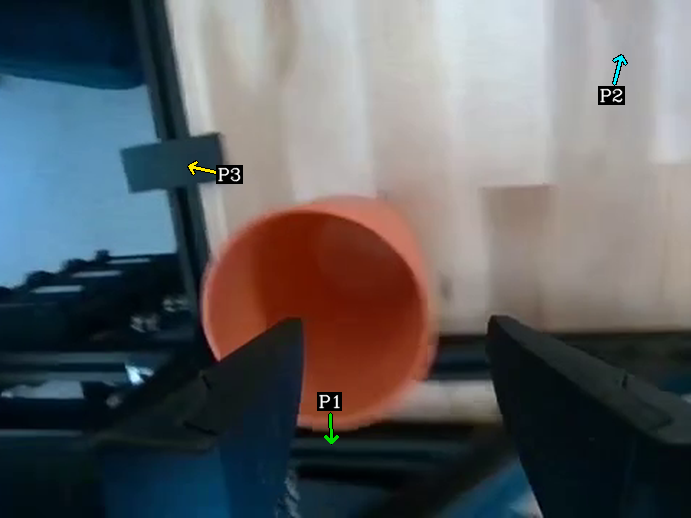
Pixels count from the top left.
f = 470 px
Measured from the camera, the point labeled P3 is 277 millimeters away.
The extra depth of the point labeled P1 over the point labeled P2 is 86 millimeters.
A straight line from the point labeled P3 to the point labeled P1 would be 194 millimeters long.
